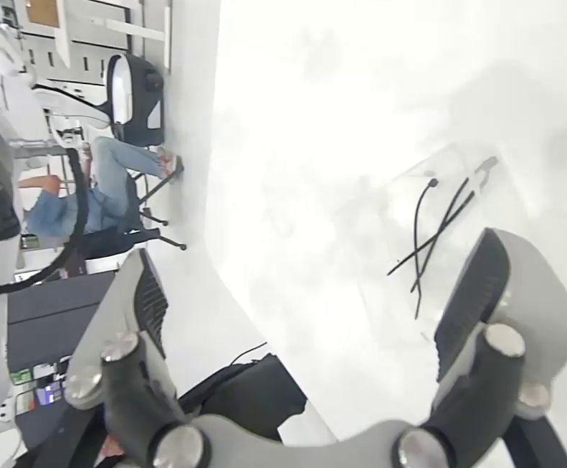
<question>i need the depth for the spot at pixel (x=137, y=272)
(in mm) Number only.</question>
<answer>110</answer>
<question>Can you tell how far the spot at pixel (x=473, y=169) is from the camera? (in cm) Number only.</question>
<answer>16.7</answer>
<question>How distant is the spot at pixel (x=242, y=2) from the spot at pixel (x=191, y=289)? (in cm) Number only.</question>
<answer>249.9</answer>
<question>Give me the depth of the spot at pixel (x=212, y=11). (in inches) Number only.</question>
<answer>70.3</answer>
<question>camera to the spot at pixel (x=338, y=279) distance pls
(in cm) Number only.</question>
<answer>26.8</answer>
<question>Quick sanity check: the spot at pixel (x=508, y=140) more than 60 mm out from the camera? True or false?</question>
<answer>True.</answer>
